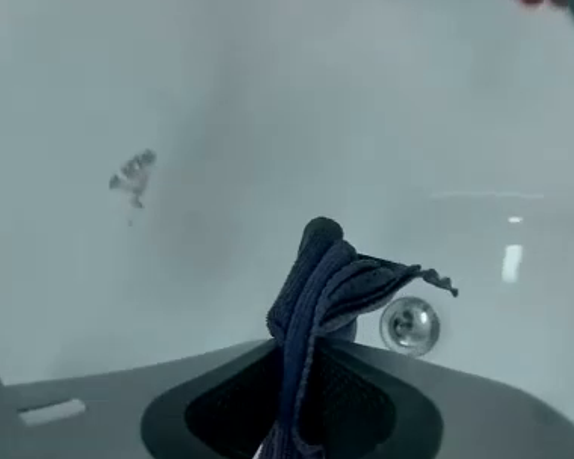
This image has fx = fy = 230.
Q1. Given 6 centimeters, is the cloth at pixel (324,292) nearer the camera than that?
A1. No.

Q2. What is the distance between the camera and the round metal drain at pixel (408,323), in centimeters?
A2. Looks like 21.7 centimeters.

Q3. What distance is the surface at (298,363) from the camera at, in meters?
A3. The camera is 0.097 meters from the surface at (298,363).

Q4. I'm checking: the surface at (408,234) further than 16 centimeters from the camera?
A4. Yes.

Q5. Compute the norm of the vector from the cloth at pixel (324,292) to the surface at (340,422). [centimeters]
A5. Roughly 5.7 centimeters.

